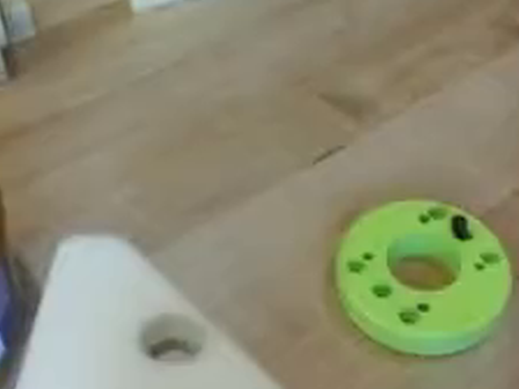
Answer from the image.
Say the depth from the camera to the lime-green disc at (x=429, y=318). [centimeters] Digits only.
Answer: 40.9
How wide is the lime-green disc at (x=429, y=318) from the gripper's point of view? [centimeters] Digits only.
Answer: 8.7
